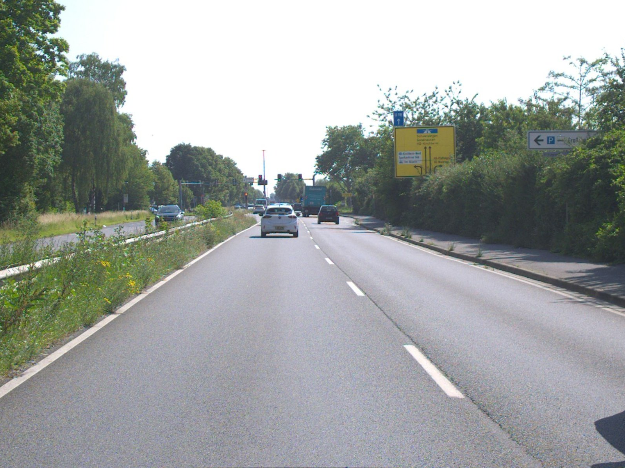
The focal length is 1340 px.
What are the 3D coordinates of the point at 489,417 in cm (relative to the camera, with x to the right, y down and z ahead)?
(131, 136, 996)

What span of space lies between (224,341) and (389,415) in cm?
537

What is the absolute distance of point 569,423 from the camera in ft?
32.0

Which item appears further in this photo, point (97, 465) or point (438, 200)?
point (438, 200)

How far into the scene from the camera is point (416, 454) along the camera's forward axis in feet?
27.9

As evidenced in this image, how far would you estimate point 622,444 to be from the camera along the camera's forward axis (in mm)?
9056

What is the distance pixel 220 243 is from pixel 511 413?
35901 mm

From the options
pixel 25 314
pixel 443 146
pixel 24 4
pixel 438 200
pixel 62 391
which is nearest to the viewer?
pixel 62 391

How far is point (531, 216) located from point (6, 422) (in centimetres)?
3792

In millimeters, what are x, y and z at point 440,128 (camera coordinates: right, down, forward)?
(7583, -6179, 79132)

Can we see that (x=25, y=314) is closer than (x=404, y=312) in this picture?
Yes

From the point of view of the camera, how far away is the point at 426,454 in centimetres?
850

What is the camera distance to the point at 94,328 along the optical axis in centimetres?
1657

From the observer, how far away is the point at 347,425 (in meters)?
9.44

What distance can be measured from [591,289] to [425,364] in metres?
12.1

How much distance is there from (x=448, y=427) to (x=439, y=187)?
63.9 meters

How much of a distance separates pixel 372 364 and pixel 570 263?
20.3 m

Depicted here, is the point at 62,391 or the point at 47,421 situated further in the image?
the point at 62,391

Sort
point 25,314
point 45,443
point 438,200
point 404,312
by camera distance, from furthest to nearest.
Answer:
point 438,200
point 404,312
point 25,314
point 45,443

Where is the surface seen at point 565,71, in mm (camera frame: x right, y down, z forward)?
(7995, -5119, 42473)

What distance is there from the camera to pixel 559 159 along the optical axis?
43625 millimetres

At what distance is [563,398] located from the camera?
37.0 ft

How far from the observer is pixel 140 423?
31.2ft
